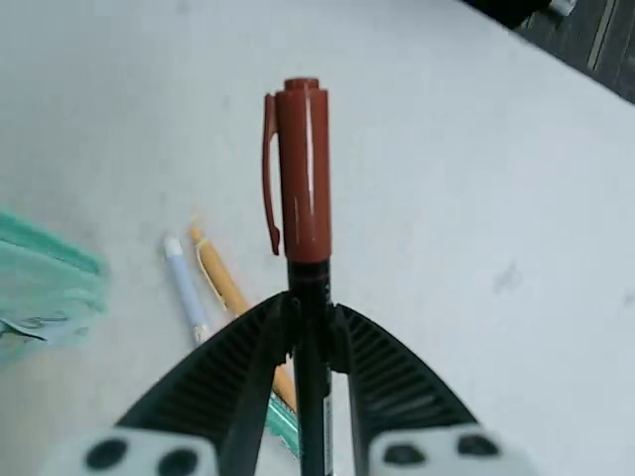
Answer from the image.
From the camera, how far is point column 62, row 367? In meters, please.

0.285 m

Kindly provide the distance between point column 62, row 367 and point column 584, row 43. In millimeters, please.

1590 mm

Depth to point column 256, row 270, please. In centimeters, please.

31.9 cm

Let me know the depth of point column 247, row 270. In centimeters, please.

31.8 cm

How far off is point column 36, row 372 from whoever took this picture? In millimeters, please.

281 mm

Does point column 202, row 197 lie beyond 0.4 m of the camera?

No

